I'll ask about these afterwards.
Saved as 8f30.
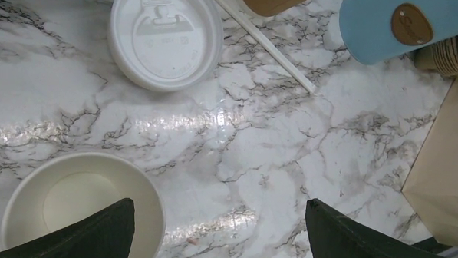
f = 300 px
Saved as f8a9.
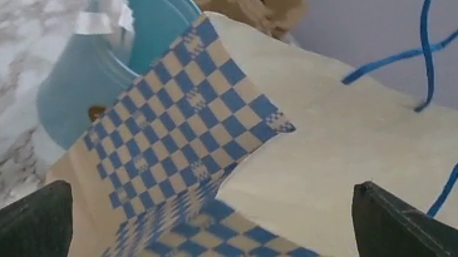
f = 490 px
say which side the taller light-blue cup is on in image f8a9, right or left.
Left.
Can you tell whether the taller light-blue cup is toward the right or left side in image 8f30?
Right.
